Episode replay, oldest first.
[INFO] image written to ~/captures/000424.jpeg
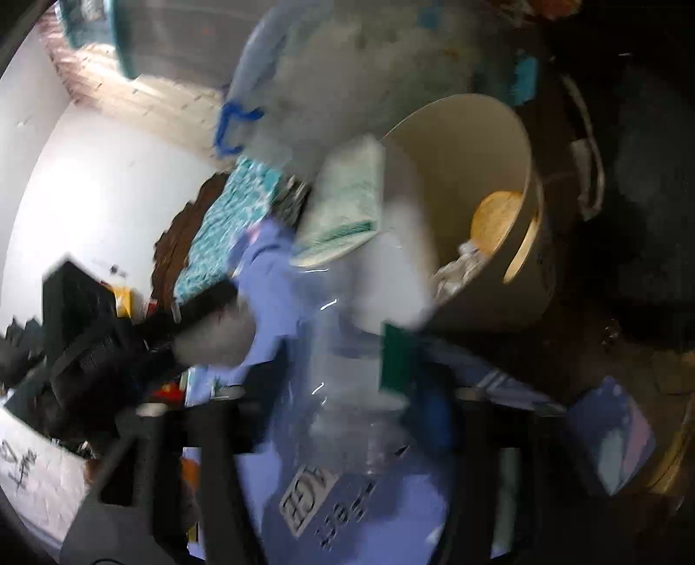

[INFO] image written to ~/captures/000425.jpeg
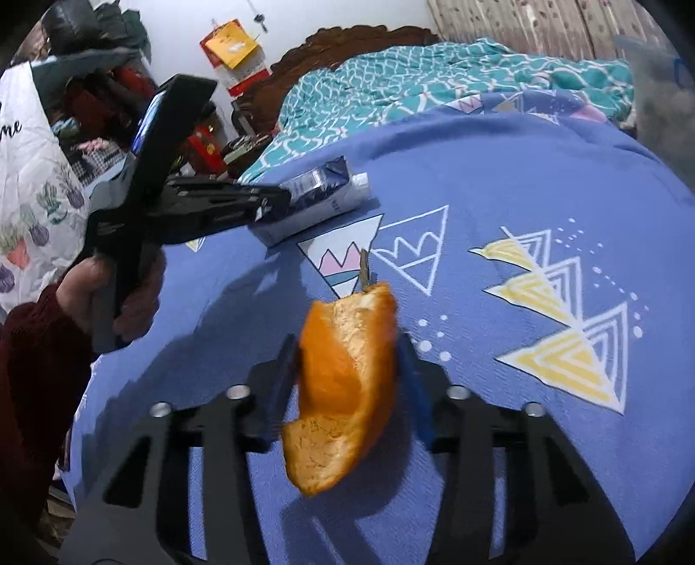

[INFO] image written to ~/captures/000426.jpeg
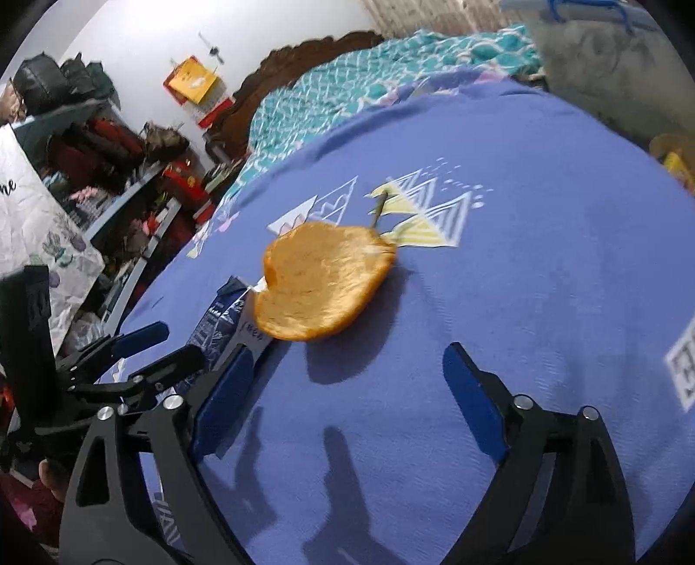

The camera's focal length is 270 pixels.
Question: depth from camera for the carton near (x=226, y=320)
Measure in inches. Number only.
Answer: 6.8

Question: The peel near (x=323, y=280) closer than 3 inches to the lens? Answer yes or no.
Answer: no

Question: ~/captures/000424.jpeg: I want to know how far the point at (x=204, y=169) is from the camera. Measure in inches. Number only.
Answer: 87.0

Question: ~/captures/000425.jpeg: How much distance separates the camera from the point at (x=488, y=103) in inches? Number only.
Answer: 13.4

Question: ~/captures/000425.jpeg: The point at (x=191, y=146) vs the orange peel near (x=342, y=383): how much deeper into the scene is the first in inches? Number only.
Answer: 59.4

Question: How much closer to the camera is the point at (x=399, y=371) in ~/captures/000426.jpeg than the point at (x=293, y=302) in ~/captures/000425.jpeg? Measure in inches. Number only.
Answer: 2.8

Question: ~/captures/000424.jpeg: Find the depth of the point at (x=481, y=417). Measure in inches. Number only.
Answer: 2.5

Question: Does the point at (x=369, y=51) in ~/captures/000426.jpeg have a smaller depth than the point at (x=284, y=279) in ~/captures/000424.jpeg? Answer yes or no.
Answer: no

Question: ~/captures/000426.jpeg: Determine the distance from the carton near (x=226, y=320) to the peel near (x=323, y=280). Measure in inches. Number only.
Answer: 3.0

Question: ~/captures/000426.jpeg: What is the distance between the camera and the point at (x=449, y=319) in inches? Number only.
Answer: 5.7

